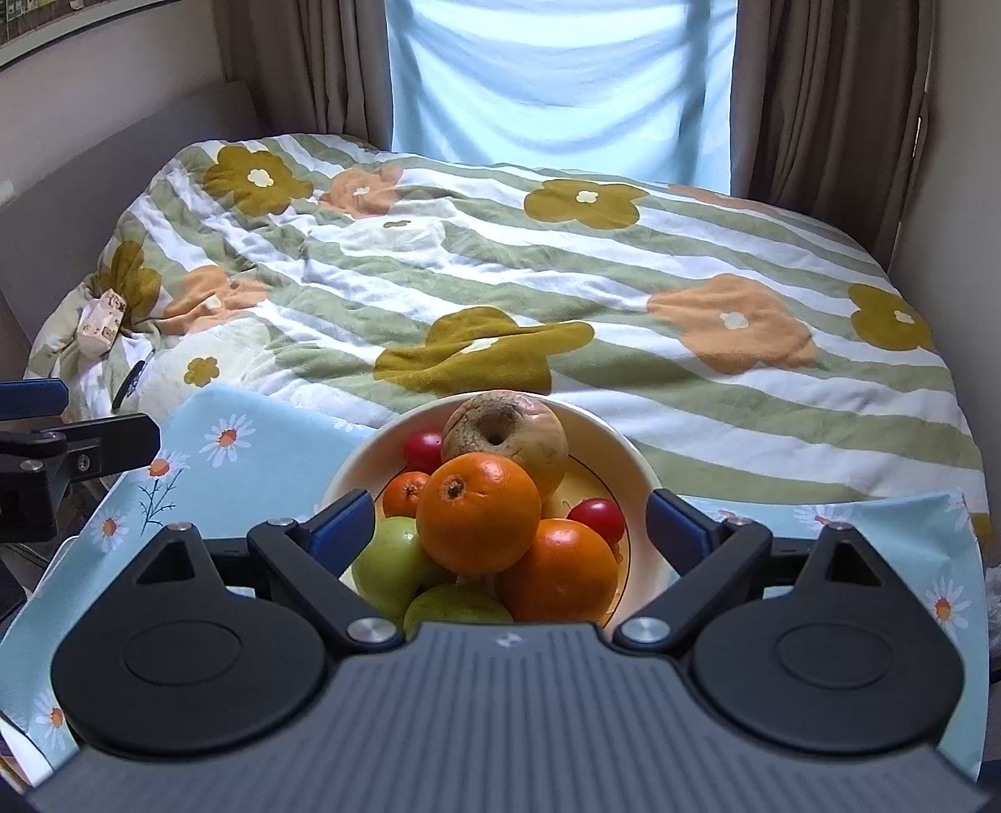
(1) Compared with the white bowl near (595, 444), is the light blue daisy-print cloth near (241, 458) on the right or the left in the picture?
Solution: Left.
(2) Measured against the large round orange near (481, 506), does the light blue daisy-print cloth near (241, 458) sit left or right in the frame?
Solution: Left.
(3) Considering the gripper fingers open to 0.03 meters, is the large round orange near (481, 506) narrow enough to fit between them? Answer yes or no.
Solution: No.
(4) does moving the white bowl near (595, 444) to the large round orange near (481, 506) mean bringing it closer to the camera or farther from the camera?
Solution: Closer.
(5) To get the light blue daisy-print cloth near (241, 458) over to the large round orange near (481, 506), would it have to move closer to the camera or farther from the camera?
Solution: Closer.
